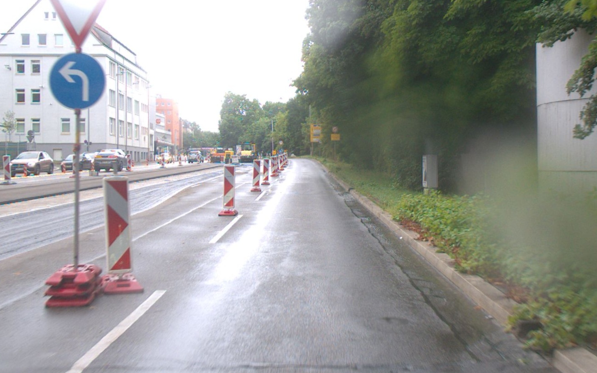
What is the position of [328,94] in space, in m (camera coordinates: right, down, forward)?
(2.20, -6.36, 53.20)

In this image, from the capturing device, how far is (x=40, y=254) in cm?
1162

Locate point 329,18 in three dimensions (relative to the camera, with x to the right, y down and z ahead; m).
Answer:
(1.36, -6.93, 31.82)

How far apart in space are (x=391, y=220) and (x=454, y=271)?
22.1 ft

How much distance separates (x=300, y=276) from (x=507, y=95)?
12.2 m

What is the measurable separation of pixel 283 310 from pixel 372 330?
1.01 metres

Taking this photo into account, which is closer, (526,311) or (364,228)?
(526,311)

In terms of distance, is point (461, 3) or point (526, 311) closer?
point (526, 311)

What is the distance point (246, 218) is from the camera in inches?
694

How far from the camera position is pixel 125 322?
22.8ft

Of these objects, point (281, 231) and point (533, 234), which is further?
point (281, 231)

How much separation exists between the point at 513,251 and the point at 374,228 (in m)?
7.64

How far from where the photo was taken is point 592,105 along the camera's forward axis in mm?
12730

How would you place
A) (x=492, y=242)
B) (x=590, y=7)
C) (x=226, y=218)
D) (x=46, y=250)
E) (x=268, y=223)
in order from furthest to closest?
(x=226, y=218) → (x=268, y=223) → (x=46, y=250) → (x=492, y=242) → (x=590, y=7)

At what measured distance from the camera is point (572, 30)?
16.1m

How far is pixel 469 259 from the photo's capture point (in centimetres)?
931

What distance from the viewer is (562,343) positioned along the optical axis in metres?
5.50

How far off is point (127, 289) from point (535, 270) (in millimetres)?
4435

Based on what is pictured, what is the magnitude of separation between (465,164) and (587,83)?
513 inches

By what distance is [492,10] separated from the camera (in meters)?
21.4

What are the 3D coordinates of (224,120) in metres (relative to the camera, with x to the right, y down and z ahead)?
(-1.92, -1.64, 19.36)

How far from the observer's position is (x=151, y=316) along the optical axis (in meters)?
7.33

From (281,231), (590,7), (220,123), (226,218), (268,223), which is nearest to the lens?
(590,7)
